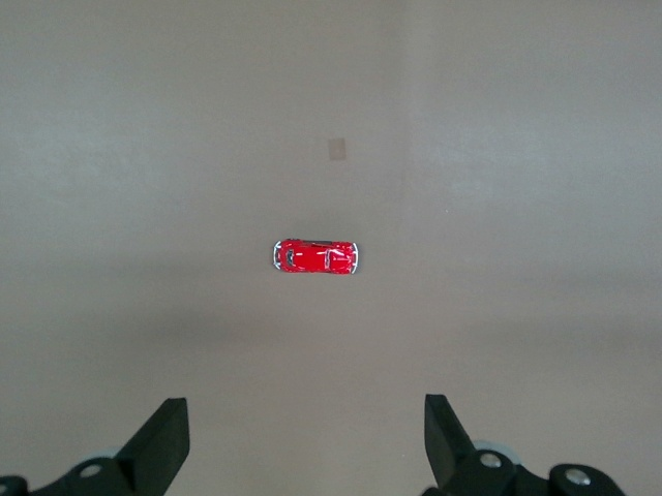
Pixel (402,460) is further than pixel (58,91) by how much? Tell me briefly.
Close to 3.2 inches.
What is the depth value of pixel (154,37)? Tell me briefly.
Around 20.8 inches.
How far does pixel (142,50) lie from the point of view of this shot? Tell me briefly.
It's roughly 20.9 inches from the lens.
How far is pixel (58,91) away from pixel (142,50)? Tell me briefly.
About 5.0 inches, straight-line.
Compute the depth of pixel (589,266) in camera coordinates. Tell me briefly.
22.9 inches or so.
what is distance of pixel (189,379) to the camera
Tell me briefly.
Pixel (189,379) sits about 23.3 inches away.
